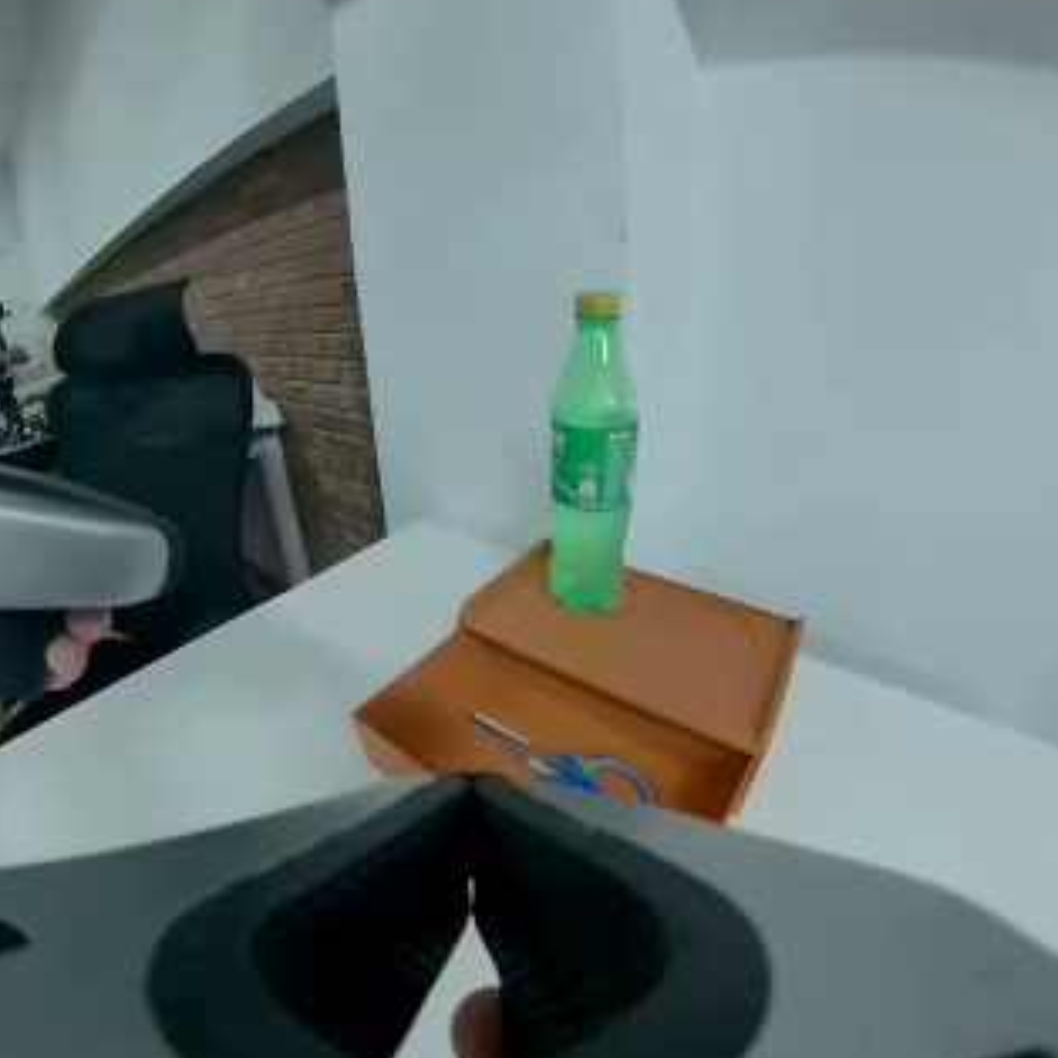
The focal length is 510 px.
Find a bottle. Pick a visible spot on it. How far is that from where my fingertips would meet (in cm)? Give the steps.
Where the fingertips would meet: pixel (439, 772), depth ≈ 10.7 cm
Bottle: pixel (594, 456), depth ≈ 32.9 cm
Forward = object depth - fingertip depth = 32.9 - 10.7 = 22.2 cm
Right of the fingertips ≈ 8.9 cm
Down from the fingertips ≈ -10.4 cm
Distance = sqrt(forward^2 + right^2 + down^2) = sqrt(22.2^2 + 8.9^2 + (-10.4)^2) = 26.1 cm
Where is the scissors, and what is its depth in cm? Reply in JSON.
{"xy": [564, 766], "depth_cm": 33.4}
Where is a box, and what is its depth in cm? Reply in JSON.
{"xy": [716, 678], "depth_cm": 32.5}
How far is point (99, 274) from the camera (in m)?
2.19
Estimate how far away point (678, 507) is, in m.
0.64
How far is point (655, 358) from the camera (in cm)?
48.3
